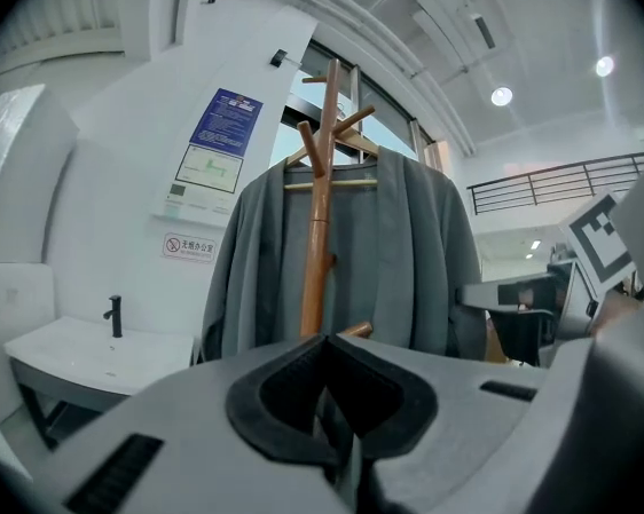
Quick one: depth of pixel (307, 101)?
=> approx. 132.2 cm
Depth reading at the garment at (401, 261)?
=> approx. 23.3 cm
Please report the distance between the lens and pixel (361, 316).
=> approx. 26.3 cm
